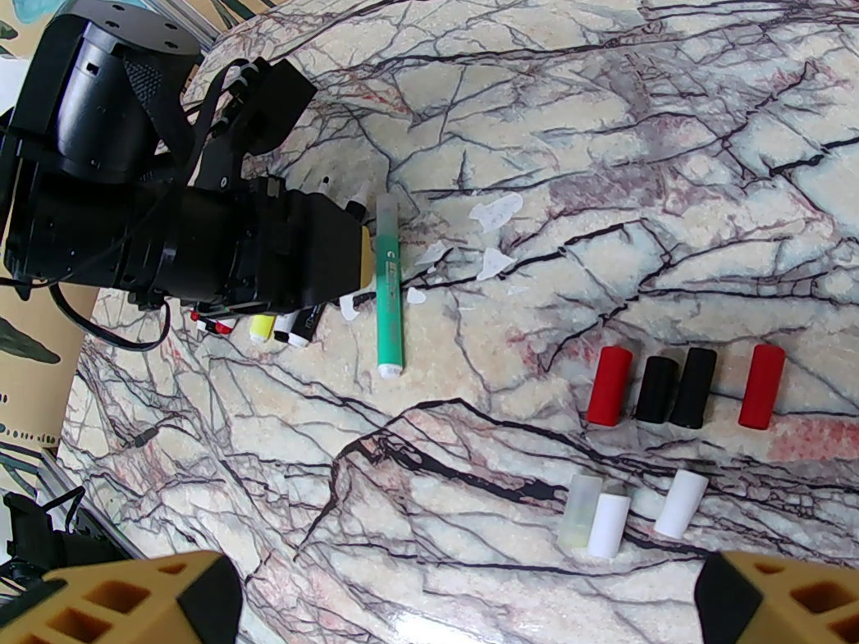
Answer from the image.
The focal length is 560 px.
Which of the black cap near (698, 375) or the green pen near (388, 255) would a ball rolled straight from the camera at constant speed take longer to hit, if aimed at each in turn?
The green pen.
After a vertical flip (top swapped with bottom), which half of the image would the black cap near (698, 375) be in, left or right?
Right.
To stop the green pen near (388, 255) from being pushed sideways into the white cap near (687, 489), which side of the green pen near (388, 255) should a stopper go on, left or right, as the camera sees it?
Right.
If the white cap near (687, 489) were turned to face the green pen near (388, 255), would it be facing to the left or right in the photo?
Left.
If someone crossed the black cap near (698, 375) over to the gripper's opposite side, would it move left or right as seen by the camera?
Left.
